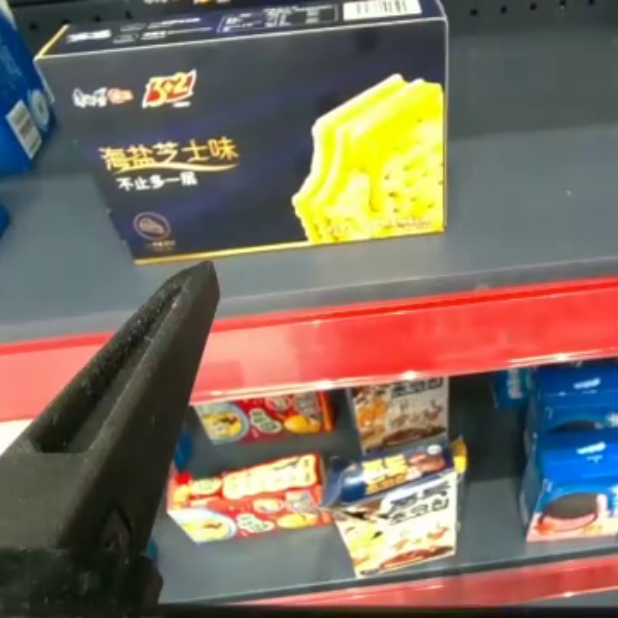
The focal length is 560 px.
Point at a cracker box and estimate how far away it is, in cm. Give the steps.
Location: (256, 114)
Edge pixels: (78, 144), (443, 111)
Size in pixels = √((443 − 78)² + (144 − 111)²) = 366 px
Physical size ≈ 13.7 cm
Distance = focal length × physical size / size in pixels = 560 × 13.7 / 366 = 21.0 cm
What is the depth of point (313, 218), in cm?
23.6
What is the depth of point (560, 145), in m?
0.312
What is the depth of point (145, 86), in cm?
19.6
